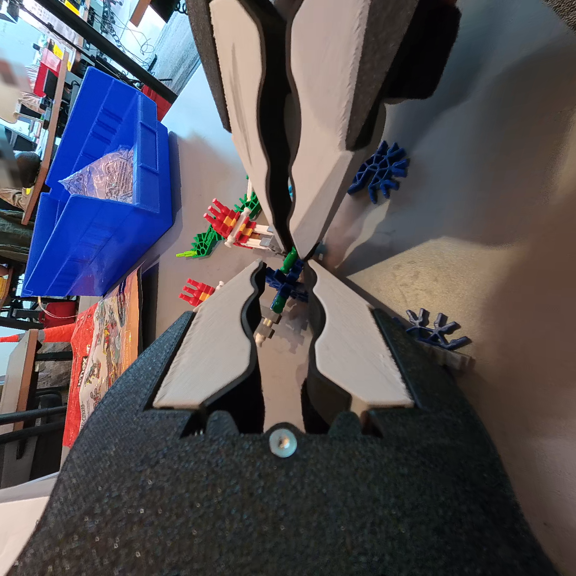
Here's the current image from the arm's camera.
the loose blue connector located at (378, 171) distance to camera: 14.6cm
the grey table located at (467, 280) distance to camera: 11.6cm
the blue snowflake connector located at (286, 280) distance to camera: 14.7cm
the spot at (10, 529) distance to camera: 12.9cm
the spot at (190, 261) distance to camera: 27.7cm
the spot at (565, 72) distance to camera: 10.6cm
